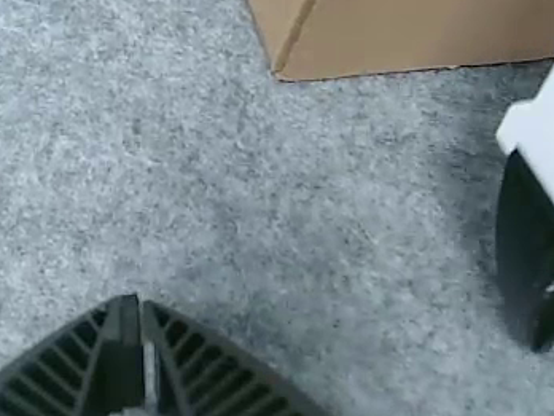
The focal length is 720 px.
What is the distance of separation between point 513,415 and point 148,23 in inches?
6.27

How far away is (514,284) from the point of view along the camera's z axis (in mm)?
177

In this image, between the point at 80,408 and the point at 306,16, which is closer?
the point at 80,408

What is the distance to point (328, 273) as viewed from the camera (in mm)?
209

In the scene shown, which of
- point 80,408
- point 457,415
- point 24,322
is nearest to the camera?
point 80,408

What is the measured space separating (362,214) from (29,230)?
0.098 m

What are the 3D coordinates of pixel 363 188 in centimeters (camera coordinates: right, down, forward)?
(2.6, -0.6, 22.6)

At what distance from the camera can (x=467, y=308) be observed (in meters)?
0.218

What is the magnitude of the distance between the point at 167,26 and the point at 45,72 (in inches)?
1.79

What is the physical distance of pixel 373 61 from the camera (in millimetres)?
242

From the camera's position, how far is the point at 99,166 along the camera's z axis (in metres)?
0.202

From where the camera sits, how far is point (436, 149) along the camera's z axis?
0.798 ft

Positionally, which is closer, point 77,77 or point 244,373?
point 244,373

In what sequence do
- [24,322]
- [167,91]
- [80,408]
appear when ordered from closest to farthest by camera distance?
1. [80,408]
2. [24,322]
3. [167,91]

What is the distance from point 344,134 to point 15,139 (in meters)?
0.103

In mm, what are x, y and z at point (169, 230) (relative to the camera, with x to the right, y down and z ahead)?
(-30, 6, 199)

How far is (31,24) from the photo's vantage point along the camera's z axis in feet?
0.715

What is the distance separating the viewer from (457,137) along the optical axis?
24.8 cm

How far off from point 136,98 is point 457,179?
0.347 ft

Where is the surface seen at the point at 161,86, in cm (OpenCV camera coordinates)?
(-3.6, -3.8, 22.2)

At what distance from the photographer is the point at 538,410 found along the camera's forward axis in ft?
0.689

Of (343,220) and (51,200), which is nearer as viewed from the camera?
(51,200)

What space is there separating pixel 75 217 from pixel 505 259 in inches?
4.31
